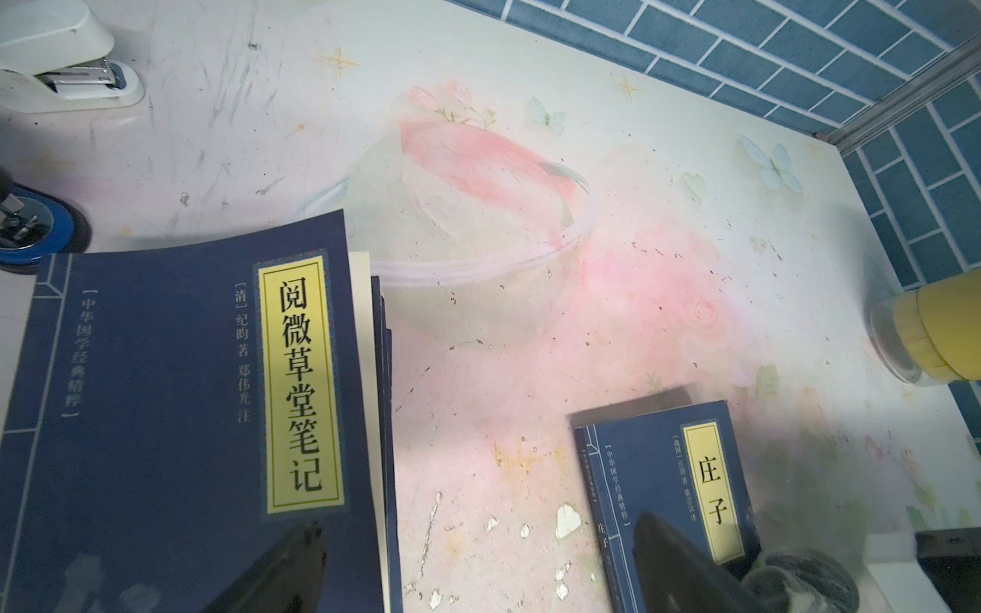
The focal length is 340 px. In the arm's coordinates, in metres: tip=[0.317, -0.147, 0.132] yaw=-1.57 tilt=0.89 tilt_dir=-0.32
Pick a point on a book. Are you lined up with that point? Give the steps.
Book: at (659, 463)
Spot straight below the gripper: (407, 493)
Gap right in the picture ≈ 0.171 m
Gap up in the picture ≈ 0.014 m
Picture right, in the arm's axes = (cos(yaw), sin(yaw)) = (cos(-1.57), sin(-1.57)) = (0.001, -1.000)
Picture up, in the arm's axes = (-sin(yaw), cos(yaw)) = (1.000, 0.001)
Move = gap right × picture right + gap up × picture up = 0.171 × (0.001, -1.000) + 0.014 × (1.000, 0.001) = (0.014, -0.171) m
Target = tip + move = (0.317, -0.147) + (0.014, -0.171) = (0.331, -0.318) m
Length of the move = √(0.014² + (-0.171)²) = 0.172 m
Lined up (within 0.02 m)? 0.172 ≥ 0.02, so no
